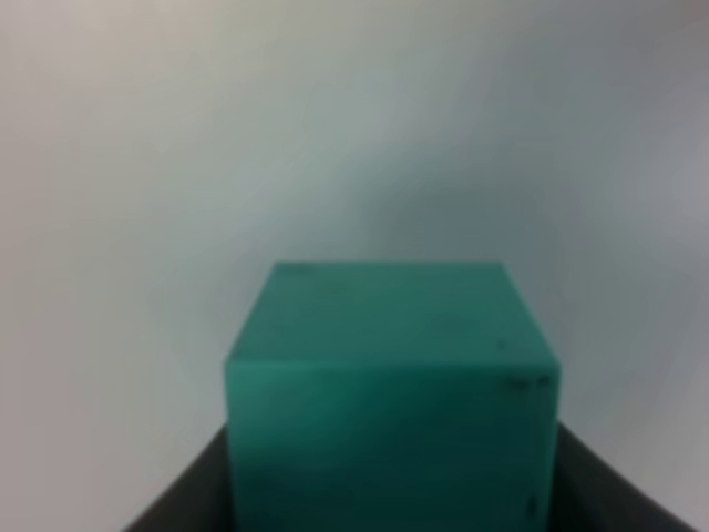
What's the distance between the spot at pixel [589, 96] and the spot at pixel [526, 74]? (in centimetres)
2.0 centimetres.
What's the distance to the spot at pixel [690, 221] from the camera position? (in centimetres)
20.9 centimetres.
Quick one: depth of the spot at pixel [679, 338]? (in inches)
8.9 inches.
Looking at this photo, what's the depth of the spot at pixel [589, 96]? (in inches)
7.5 inches.
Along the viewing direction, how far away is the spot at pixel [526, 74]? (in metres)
0.185 metres.
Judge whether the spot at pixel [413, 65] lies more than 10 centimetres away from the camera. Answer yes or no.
Yes.
